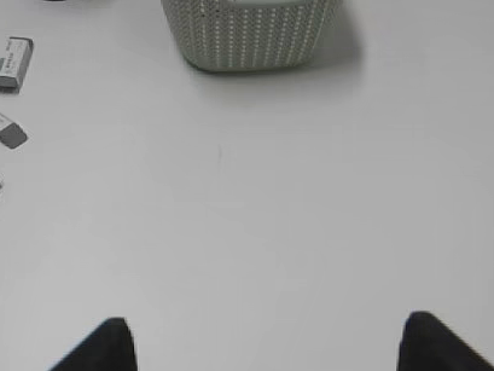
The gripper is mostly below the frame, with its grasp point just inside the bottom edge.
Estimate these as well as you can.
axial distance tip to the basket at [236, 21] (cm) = 36.9
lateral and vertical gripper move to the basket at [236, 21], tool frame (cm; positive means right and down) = (-2.0, -3.7)
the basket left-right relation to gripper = left
